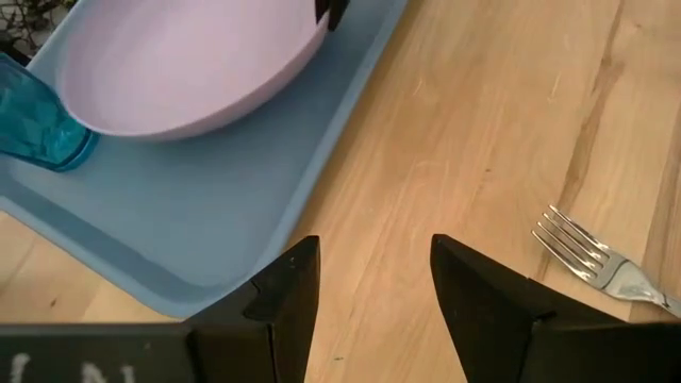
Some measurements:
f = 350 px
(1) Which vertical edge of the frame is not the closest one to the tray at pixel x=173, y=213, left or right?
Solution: right
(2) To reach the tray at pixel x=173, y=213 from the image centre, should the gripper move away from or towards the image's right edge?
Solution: away from
